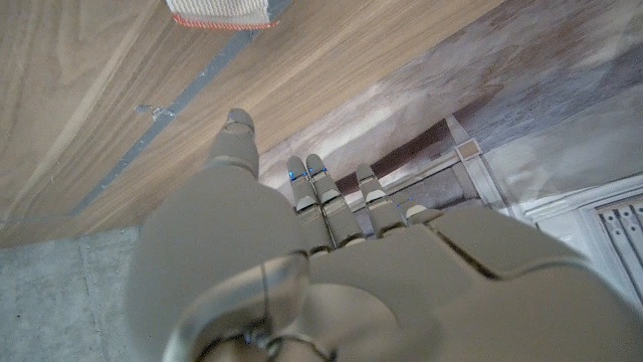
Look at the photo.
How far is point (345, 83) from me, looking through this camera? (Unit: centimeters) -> 39.8 centimeters
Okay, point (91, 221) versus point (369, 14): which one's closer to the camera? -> point (369, 14)
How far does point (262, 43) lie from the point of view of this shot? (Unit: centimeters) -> 25.2 centimeters
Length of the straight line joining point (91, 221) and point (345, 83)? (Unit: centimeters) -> 70.5 centimeters
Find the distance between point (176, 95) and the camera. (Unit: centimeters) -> 27.5 centimeters
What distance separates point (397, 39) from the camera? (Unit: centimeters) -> 33.5 centimeters
